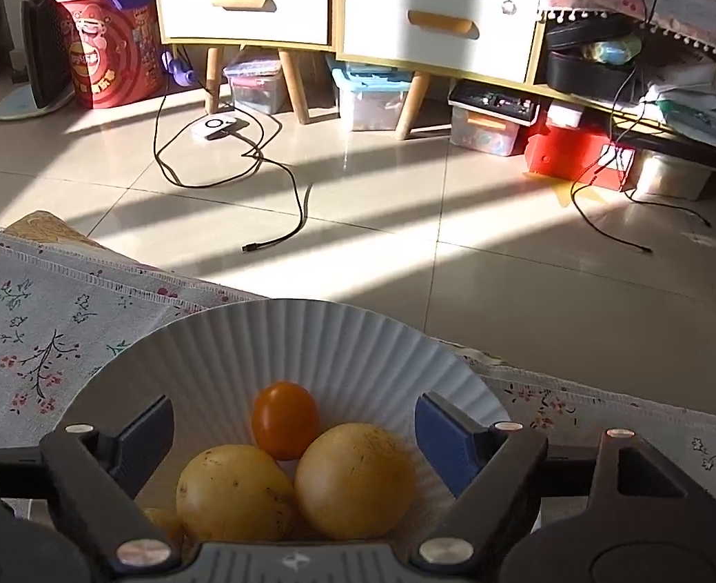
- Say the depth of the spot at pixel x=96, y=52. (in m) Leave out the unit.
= 1.015
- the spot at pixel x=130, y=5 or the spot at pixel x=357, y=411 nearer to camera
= spot at pixel x=357, y=411
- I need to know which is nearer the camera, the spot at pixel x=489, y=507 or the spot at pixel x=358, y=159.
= spot at pixel x=489, y=507
